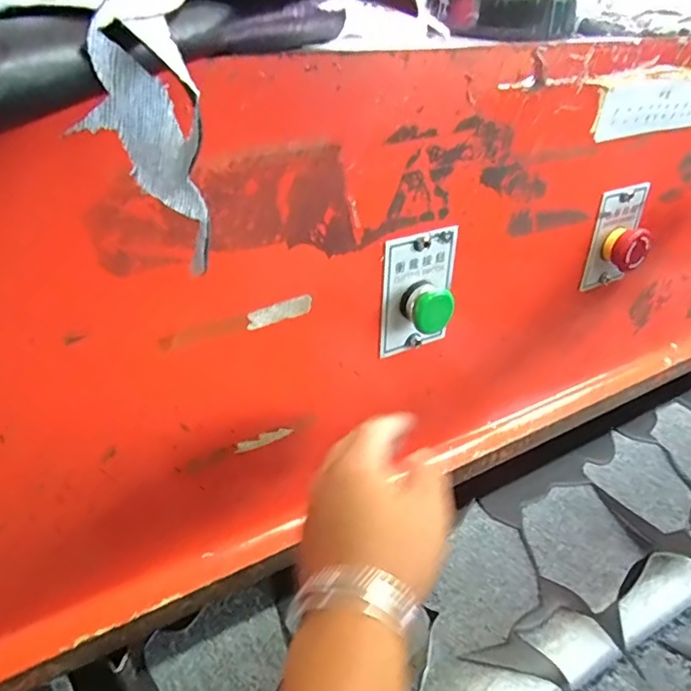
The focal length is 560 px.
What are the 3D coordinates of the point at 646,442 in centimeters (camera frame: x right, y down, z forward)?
(33.5, 10.8, 62.6)

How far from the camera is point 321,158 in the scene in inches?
12.15

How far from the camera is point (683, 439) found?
628 millimetres

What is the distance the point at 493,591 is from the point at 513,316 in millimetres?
364

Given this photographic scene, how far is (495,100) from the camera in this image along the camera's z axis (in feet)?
1.17

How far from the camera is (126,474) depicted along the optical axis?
344mm

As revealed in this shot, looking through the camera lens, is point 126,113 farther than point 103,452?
No

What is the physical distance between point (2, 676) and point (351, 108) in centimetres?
39.3

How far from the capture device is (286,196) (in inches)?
12.25

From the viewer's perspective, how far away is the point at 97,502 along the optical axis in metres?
0.34

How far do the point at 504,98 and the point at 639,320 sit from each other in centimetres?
33.4

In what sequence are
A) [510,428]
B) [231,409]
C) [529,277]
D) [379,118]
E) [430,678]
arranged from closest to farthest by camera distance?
1. [379,118]
2. [231,409]
3. [430,678]
4. [510,428]
5. [529,277]

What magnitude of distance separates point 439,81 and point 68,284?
0.23 m

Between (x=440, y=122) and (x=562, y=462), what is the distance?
0.41m

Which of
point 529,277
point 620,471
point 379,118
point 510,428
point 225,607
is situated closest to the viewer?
point 379,118

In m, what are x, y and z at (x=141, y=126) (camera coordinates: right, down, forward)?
(-0.074, -0.079, 0.204)

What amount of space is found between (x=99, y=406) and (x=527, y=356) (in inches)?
22.74

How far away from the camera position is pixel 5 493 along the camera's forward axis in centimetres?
30.7

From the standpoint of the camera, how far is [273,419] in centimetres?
38.7

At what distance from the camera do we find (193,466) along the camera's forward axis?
38.0 cm

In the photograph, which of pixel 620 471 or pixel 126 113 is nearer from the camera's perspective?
pixel 126 113

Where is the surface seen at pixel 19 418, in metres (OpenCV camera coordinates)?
(-0.170, 0.038, 0.293)
